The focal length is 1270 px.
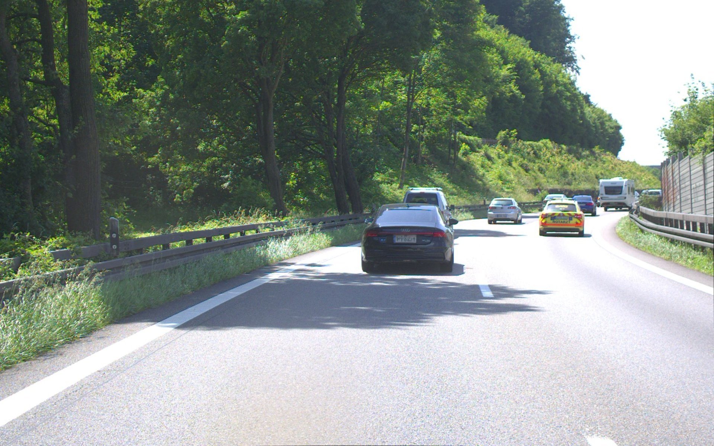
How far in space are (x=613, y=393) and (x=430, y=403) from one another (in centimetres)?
171

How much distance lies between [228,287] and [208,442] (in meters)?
13.3

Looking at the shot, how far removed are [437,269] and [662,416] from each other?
1780 cm

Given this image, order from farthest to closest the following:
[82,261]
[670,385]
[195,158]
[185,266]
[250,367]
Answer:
[195,158]
[185,266]
[82,261]
[250,367]
[670,385]

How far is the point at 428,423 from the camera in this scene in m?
8.77

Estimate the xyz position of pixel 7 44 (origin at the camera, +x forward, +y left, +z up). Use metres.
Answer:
(29.35, 8.00, 3.98)

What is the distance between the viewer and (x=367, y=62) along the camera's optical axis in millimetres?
66193

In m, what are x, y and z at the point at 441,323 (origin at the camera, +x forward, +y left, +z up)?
(15.54, -1.05, -1.28)

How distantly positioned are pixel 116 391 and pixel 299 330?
470cm

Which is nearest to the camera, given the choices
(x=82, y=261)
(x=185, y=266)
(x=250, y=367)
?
(x=250, y=367)

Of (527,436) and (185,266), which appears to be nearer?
(527,436)

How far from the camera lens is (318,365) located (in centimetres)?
1152

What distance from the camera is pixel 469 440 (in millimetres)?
8076

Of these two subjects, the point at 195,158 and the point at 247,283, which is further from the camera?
the point at 195,158

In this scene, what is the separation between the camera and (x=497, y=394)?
10.1 meters

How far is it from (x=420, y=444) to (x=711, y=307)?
11.8m

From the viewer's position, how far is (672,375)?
37.5 ft

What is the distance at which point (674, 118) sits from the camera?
2736 inches

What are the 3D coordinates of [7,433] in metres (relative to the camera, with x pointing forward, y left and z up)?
(8.27, 2.25, -1.39)

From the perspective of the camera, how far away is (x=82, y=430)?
8272 mm

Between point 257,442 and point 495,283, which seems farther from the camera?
point 495,283

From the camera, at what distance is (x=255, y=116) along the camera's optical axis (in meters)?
49.8

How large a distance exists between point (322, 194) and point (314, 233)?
1536 inches
